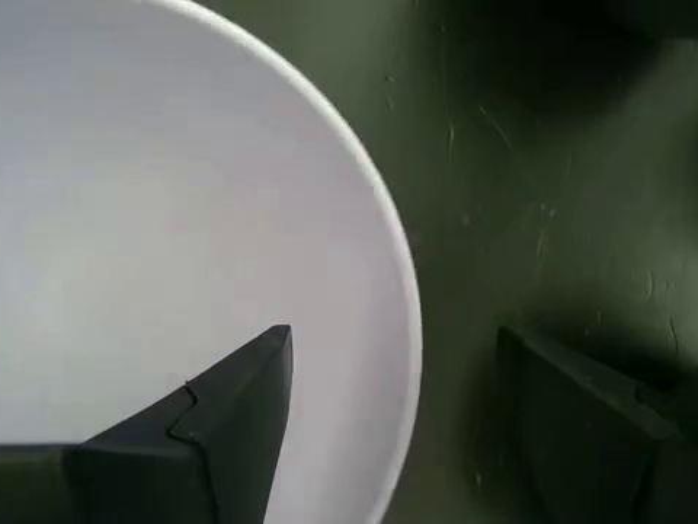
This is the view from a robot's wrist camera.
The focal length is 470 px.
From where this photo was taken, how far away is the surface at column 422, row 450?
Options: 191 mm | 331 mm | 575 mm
191 mm
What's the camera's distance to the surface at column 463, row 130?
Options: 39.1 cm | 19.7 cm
19.7 cm
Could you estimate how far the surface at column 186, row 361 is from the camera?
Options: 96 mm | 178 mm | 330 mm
178 mm
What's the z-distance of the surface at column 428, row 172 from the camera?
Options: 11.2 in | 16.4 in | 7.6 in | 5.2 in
7.6 in
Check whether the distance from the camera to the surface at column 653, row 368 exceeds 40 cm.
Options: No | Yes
No
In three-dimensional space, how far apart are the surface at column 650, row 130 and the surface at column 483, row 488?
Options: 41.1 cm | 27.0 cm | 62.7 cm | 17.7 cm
17.7 cm
